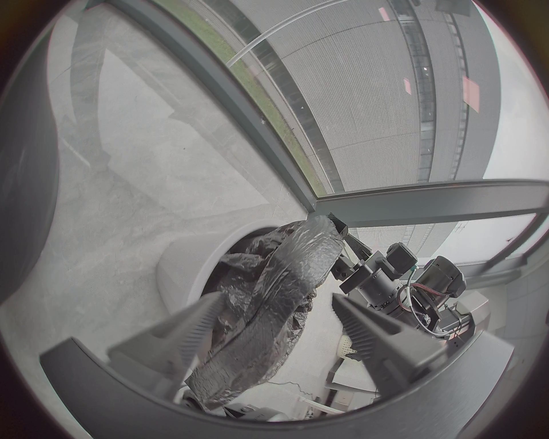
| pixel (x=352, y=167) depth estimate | 58.6 centimetres |
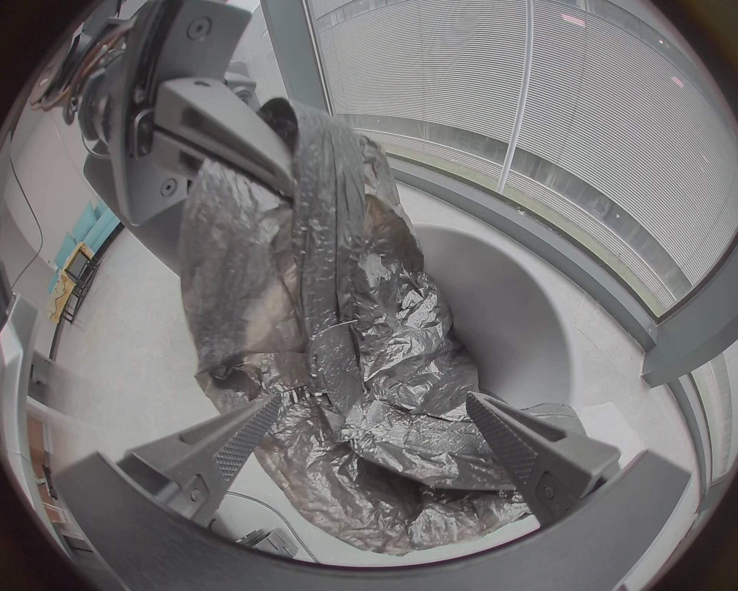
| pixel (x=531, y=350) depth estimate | 14.0 centimetres |
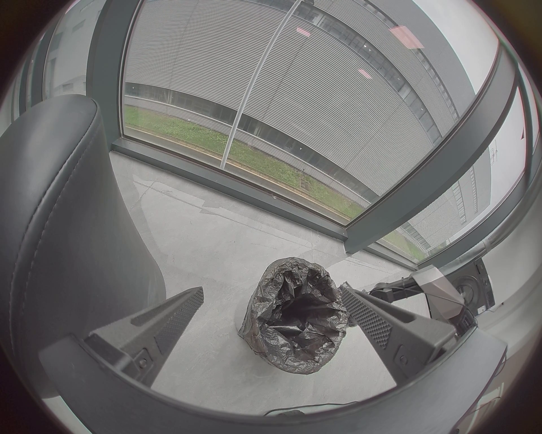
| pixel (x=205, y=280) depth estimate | 41.4 centimetres |
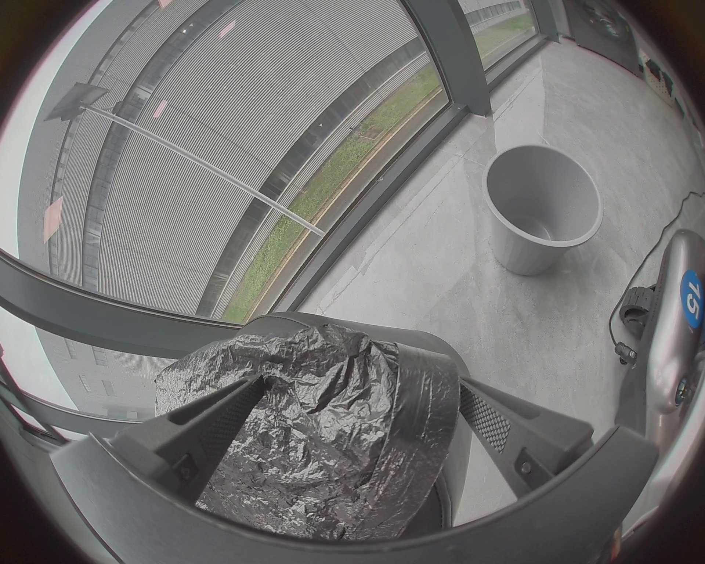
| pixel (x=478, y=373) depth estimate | 39.3 centimetres |
